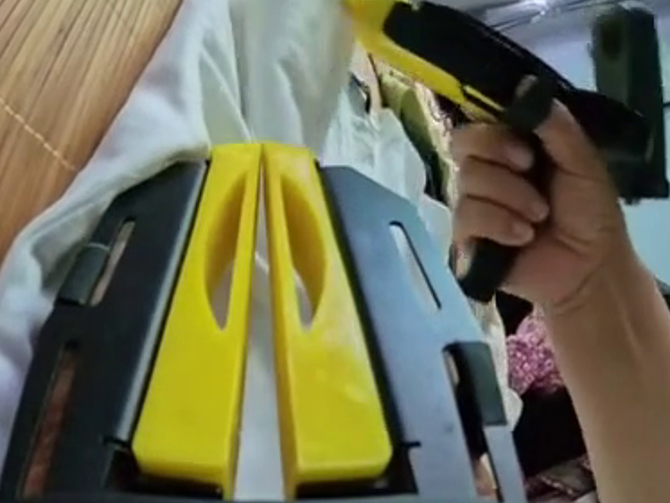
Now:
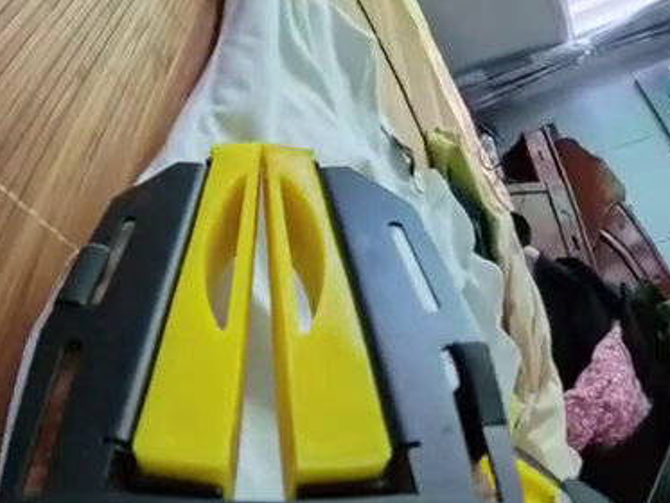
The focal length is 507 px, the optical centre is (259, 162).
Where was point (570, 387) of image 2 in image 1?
[512, 331]
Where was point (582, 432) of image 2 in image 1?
[524, 376]
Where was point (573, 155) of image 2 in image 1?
hidden
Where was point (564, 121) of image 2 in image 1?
hidden
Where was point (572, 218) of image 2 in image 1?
hidden
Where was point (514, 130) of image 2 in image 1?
hidden
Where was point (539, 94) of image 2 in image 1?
hidden
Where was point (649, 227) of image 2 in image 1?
hidden
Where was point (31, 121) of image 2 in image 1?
out of view
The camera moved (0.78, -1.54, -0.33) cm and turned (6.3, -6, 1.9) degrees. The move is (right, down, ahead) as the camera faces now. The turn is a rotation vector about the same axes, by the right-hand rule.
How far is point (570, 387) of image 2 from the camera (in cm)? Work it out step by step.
In image 1: (512, 331)
Lens distortion: too large to triangulate
Depth by eye: about 77.2 cm
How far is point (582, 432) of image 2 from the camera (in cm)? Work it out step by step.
In image 1: (524, 376)
Lens distortion: too large to triangulate
Depth by eye: about 67.7 cm
